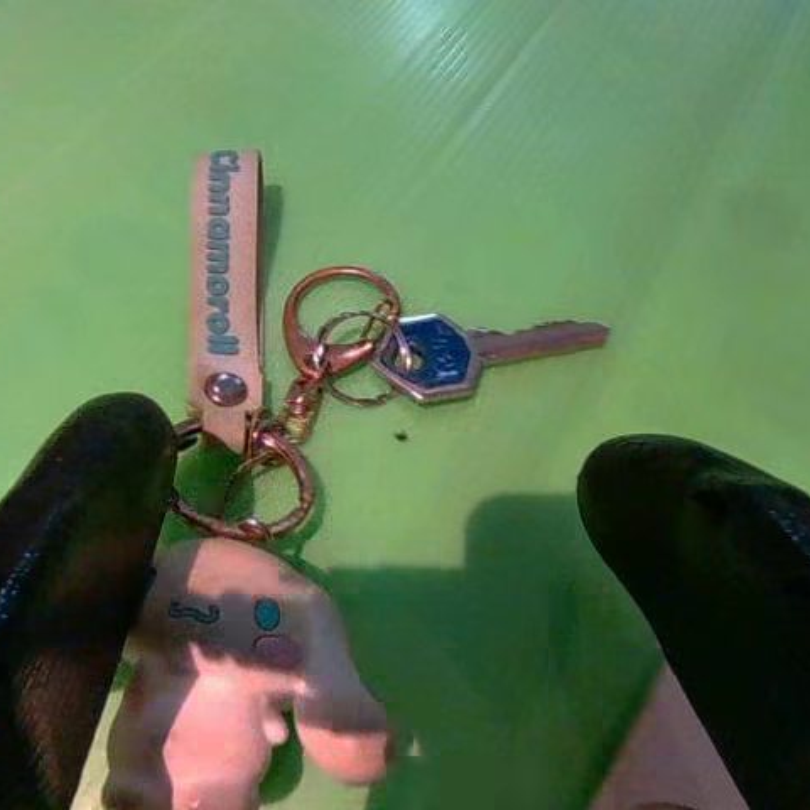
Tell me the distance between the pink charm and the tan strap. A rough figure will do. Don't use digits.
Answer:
Seventy-five millimetres
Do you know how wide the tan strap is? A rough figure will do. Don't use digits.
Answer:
Thirteen millimetres
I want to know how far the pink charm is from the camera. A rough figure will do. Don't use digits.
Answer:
Eighty-eight millimetres
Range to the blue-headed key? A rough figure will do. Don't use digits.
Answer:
One hundred twenty-eight millimetres
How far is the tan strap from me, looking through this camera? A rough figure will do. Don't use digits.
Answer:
One hundred thirty-two millimetres
